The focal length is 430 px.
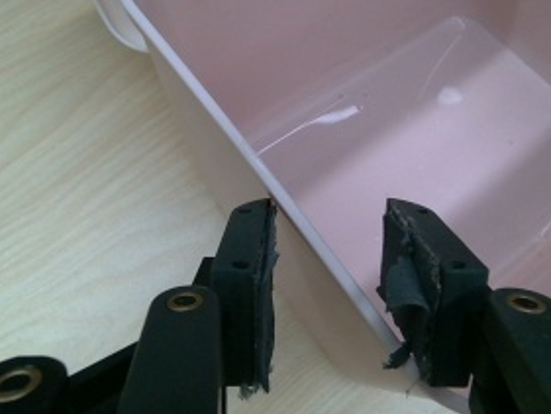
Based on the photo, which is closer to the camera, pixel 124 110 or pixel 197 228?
pixel 197 228

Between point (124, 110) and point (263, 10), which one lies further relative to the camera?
point (124, 110)

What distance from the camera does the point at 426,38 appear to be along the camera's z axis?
0.894 ft

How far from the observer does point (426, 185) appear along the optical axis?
23.4cm

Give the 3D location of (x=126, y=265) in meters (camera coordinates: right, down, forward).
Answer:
(-0.075, 0.030, 0.218)

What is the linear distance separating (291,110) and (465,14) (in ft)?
0.456

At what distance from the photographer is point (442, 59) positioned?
266 millimetres

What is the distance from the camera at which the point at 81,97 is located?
256 millimetres

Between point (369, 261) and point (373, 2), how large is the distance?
14.2 centimetres

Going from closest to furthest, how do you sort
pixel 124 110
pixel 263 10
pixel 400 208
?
pixel 400 208 < pixel 263 10 < pixel 124 110

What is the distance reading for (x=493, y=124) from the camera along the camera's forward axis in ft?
0.816

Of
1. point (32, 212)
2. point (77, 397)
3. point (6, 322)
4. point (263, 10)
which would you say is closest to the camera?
point (77, 397)

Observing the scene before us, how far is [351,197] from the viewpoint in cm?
23.1

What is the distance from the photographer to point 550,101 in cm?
25.5

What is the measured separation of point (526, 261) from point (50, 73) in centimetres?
29.3

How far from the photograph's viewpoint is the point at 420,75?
0.262 metres

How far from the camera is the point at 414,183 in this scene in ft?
0.768

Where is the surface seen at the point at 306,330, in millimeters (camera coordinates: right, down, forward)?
(15, 60, 205)

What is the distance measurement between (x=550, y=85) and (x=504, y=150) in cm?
6.0

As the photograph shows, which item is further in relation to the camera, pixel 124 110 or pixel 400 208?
pixel 124 110

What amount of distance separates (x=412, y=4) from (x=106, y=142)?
0.199m

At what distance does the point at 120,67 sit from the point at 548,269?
0.269 meters

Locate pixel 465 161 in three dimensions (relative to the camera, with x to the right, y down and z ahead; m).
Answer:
(0.109, -0.026, 0.239)
